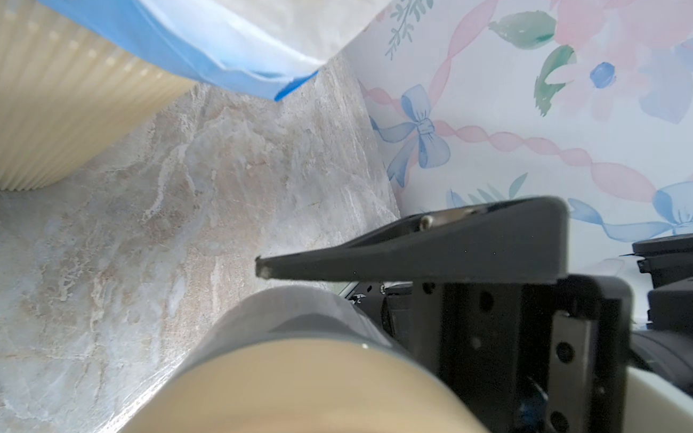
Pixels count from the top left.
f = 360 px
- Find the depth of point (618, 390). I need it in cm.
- 10.9 centimetres.
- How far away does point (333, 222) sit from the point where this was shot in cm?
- 52.8 centimetres.
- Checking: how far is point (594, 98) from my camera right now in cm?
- 57.7 centimetres.
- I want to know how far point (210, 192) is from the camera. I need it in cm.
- 36.6 centimetres.
